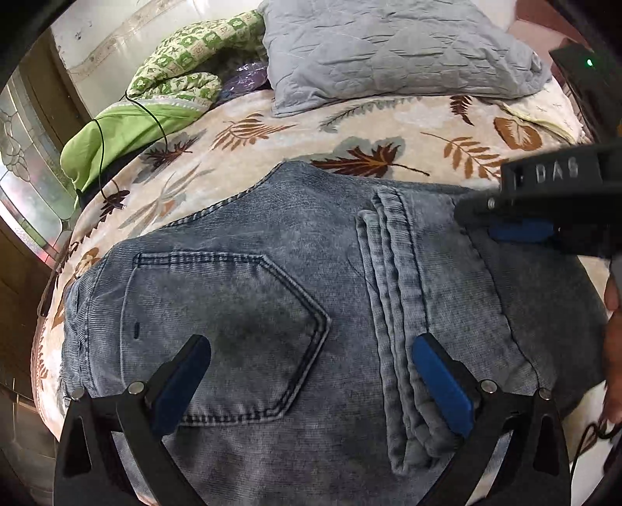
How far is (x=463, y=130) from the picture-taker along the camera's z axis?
25.8 centimetres

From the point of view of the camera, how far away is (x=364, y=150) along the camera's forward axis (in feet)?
0.832

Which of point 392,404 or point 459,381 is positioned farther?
point 392,404

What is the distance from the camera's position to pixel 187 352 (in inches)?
3.81

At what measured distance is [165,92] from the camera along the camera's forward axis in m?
0.353

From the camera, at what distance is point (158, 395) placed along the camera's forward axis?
0.216 ft

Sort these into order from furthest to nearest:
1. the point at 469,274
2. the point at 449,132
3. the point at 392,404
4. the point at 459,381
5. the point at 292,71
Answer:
the point at 292,71
the point at 449,132
the point at 469,274
the point at 392,404
the point at 459,381

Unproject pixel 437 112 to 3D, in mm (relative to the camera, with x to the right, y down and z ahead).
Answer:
(210, -259, 294)

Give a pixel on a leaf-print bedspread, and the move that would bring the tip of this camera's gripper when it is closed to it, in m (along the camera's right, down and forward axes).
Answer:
(311, 129), offset (0.002, -0.240, 0.181)

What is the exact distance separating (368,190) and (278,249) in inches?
3.51

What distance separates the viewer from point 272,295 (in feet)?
0.455

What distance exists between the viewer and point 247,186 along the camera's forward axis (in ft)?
0.811

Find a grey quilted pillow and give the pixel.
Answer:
(389, 51)

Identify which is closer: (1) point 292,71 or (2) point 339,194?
(2) point 339,194

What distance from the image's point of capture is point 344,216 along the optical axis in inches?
6.52

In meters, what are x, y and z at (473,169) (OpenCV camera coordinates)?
(0.185, -0.112, 0.207)

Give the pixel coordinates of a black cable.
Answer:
[101, 156]

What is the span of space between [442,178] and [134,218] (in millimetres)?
411

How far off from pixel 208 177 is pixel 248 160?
5.8cm

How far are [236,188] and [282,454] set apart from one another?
24.9 centimetres

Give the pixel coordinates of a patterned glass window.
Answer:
[23,148]
